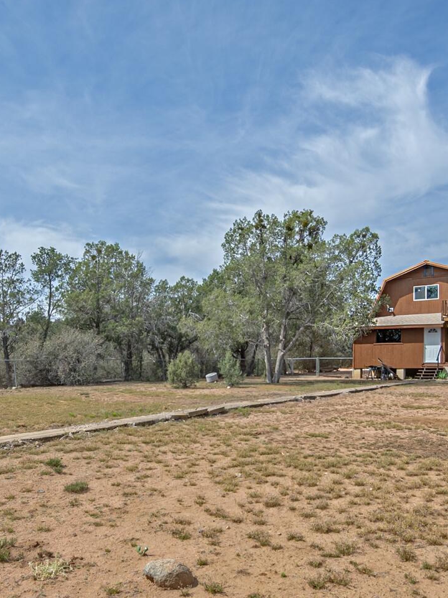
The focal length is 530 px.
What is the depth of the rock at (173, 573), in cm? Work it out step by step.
Endpoints: (143, 573), (193, 573)
Real span: about 32.3 cm
Span in the image = 193 - 143 = 50 px
Depth = focal length * real span / span in the image = 530 * 32.3 / 50 = 342.4 cm
